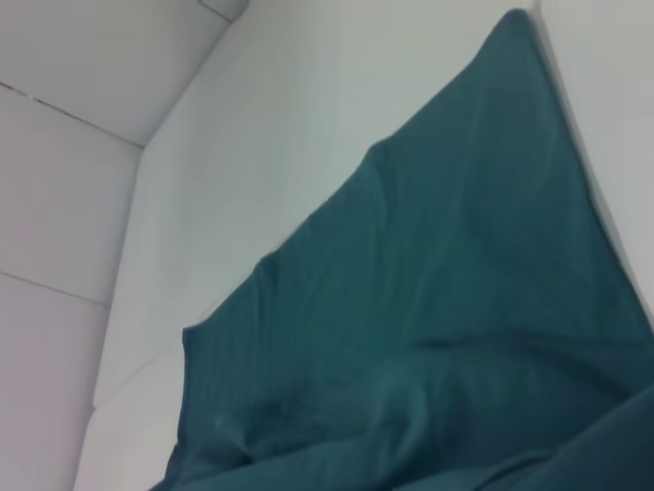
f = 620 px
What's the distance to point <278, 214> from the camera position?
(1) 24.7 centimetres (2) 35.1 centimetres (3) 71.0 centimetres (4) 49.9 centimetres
3
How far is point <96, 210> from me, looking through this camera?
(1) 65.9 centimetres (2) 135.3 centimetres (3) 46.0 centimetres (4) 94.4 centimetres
2
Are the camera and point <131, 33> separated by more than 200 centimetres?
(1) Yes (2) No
2
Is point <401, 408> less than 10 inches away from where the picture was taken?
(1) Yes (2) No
2
